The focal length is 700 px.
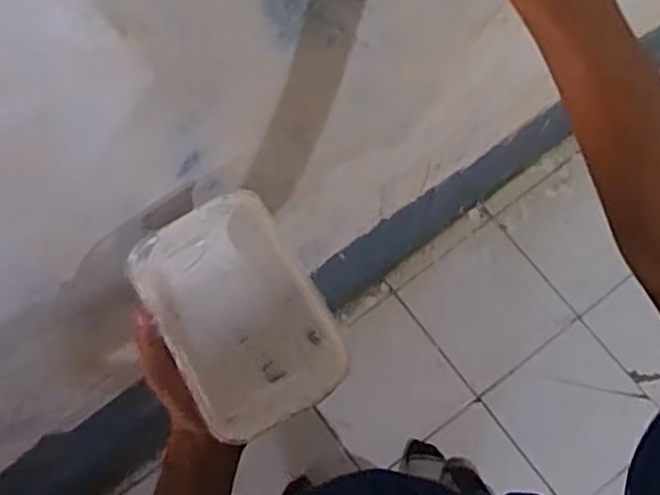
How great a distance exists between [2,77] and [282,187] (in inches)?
15.70

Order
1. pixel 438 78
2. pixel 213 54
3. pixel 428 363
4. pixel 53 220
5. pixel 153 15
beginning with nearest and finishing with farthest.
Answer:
pixel 153 15 → pixel 213 54 → pixel 53 220 → pixel 438 78 → pixel 428 363

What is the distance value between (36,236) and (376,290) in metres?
1.234

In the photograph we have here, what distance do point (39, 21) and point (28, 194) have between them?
0.512ft

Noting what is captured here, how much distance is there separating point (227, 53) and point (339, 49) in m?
0.132

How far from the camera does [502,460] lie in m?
1.517

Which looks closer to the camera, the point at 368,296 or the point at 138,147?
the point at 138,147

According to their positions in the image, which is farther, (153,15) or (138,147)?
(138,147)

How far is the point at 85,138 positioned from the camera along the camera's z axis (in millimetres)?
458

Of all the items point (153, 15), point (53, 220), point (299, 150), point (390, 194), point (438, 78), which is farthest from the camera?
point (390, 194)

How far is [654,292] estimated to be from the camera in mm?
425

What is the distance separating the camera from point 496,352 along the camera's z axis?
65.73 inches

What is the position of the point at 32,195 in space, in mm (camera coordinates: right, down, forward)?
(-200, -35, 474)

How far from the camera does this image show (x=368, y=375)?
1.665m

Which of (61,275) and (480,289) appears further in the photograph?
(480,289)

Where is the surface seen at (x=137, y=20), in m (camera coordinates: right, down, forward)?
(-0.107, -0.126, 0.390)

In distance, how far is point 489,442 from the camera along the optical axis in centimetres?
154.9

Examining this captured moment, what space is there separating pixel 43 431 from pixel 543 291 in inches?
46.83

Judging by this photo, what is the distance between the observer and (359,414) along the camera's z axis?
1.634m

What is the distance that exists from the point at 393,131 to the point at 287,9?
383 mm

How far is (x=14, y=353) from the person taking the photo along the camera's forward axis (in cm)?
65.5

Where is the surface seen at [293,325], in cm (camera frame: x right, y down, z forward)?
(-3.0, 6.4, 57.9)

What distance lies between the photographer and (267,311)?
1.900 feet
